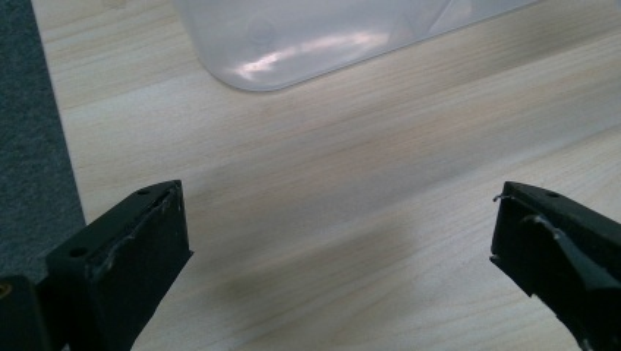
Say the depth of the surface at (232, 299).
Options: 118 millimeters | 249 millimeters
118 millimeters
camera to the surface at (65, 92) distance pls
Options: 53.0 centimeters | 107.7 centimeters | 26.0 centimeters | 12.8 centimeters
12.8 centimeters
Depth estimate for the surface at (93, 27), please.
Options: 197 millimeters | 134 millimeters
134 millimeters
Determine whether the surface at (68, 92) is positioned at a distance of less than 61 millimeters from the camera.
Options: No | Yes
No
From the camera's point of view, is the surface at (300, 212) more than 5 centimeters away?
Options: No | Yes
Yes
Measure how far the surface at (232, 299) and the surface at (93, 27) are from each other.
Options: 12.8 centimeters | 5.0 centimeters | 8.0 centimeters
12.8 centimeters
